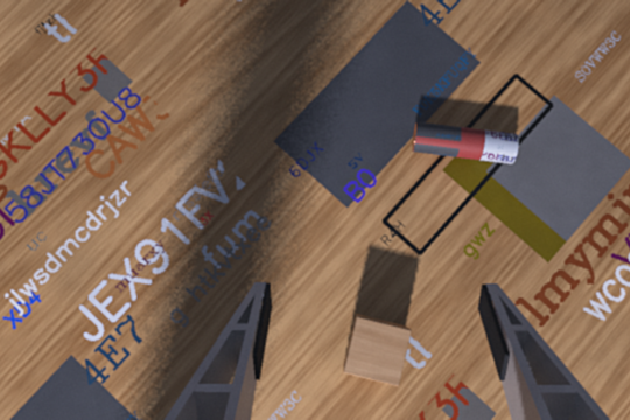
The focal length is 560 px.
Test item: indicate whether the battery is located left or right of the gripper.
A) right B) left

A)

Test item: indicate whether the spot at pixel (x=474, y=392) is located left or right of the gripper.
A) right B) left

A)

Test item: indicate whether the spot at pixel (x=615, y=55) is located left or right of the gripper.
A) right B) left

A)

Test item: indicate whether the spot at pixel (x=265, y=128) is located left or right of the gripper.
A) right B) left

B)

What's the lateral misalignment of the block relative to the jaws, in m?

Right by 0.010 m.

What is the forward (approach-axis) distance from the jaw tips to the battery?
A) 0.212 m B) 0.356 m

A)

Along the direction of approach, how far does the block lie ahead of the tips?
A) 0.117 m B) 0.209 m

A)

